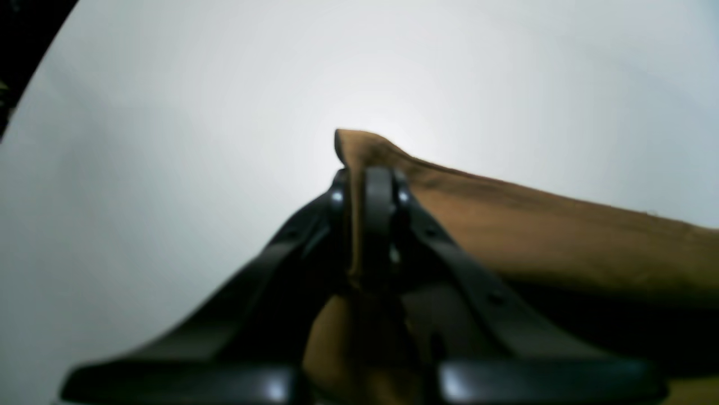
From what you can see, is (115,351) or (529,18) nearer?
(115,351)

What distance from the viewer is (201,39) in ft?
0.951

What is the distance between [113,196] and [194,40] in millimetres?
165

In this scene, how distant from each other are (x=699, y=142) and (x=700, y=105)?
35 millimetres

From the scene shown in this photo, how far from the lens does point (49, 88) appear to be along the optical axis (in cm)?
29.0

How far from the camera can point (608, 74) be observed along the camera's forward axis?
23.4cm

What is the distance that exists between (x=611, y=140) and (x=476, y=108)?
0.095 meters

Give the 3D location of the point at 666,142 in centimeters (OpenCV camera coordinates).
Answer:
(21.0, -4.4, 20.9)

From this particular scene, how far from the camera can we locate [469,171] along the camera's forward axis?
0.207 m

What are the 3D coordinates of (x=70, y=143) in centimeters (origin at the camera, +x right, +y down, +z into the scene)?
(-25.5, -5.4, 26.0)

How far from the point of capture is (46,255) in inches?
8.74

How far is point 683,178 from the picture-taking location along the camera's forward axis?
19.8 centimetres

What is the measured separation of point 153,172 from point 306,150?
0.124 m

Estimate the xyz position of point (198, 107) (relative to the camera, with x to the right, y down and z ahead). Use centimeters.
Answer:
(-14.3, -8.4, 26.0)

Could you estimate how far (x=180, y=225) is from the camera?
0.219m

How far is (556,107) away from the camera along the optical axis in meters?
0.226

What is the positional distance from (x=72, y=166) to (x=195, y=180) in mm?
117

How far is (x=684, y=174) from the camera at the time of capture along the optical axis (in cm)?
19.9

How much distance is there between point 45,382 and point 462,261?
27.2 cm

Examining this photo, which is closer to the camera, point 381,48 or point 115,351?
point 115,351
